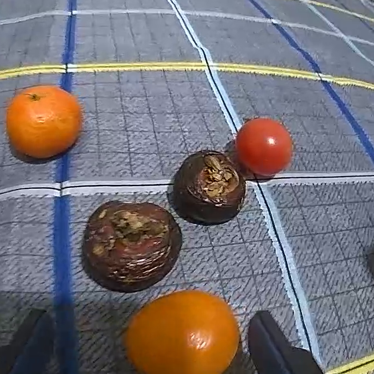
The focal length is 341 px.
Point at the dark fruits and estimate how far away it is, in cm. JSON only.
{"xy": [130, 246], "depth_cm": 13.0}
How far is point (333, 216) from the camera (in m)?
0.172
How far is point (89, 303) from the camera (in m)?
0.137
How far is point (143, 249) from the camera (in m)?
0.129
